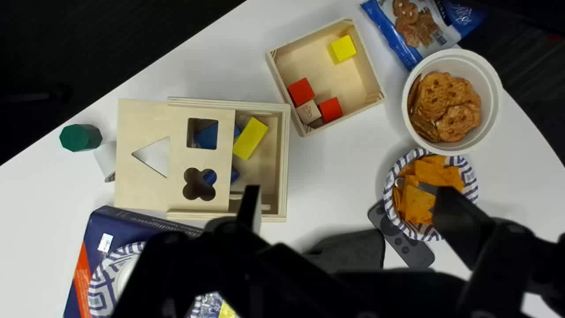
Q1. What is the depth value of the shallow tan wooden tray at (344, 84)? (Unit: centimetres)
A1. 51.6

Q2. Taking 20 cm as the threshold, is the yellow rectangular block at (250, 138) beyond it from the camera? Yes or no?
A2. Yes.

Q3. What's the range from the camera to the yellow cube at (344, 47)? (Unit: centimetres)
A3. 49.2

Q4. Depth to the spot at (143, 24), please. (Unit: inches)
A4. 49.5

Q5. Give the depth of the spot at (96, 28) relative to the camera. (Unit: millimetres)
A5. 1254

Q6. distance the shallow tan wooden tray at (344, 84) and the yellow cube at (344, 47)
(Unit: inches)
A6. 2.2

